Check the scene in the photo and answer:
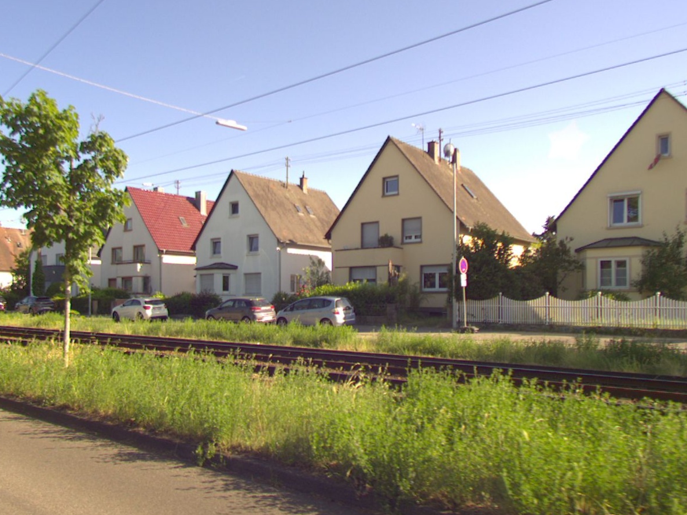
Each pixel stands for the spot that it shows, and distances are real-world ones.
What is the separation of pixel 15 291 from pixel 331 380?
221 ft

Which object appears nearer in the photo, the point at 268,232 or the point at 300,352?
the point at 300,352

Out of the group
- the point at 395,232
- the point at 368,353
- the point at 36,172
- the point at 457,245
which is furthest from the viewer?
the point at 395,232

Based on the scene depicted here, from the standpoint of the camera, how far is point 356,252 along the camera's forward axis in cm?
3619

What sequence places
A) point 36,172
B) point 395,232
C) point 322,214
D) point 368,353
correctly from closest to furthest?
point 36,172 < point 368,353 < point 395,232 < point 322,214

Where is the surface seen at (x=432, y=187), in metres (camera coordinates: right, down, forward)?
(4.97, -3.85, 34.17)

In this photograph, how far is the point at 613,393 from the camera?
30.3ft

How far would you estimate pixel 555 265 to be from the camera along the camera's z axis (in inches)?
1097

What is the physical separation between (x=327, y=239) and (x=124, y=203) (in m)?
37.2

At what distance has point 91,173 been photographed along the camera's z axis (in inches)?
346

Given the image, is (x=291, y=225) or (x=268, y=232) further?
(x=291, y=225)

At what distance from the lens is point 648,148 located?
27.6 meters

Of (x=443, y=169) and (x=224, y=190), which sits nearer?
(x=443, y=169)

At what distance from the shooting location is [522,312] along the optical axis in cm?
2419

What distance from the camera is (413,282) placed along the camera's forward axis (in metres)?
33.8

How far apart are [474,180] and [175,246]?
25.5 m

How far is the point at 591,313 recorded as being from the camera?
2279cm

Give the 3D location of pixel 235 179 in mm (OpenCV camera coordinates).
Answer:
(-8134, -5649, 42991)

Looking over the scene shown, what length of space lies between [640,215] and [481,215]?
9.03 metres

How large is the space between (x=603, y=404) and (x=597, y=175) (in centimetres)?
2213

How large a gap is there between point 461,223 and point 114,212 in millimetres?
25745

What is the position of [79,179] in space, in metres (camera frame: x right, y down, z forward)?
(-4.36, -1.25, 9.19)

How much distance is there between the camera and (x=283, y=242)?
133 feet
